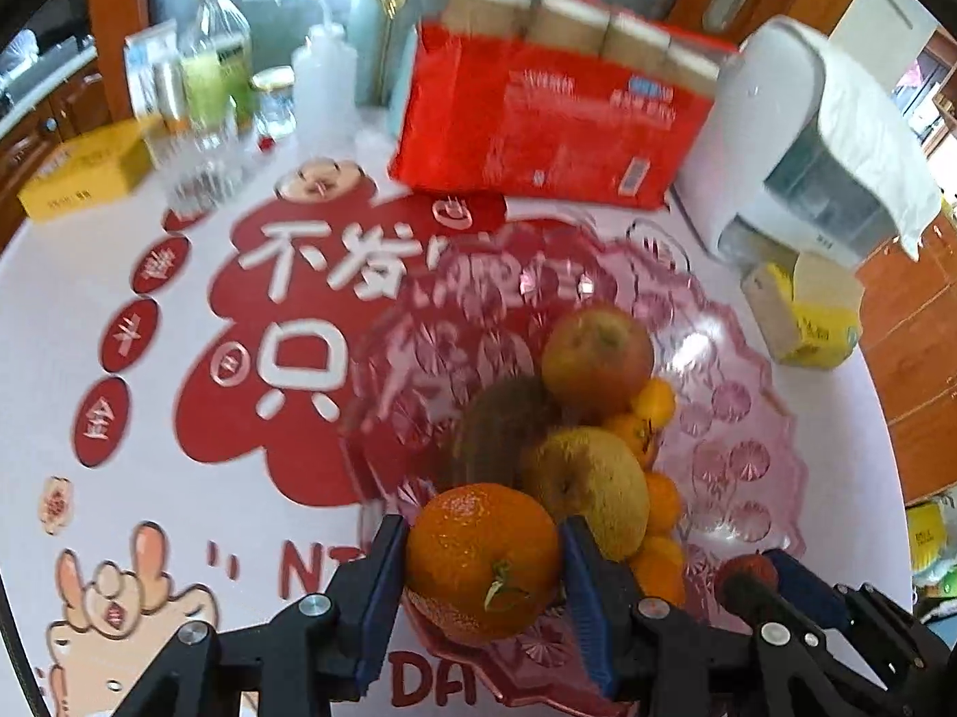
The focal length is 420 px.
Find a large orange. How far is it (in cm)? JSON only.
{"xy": [482, 555], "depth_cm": 9.7}
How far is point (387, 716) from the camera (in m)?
0.178
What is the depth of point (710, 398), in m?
0.262
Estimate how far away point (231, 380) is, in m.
0.228
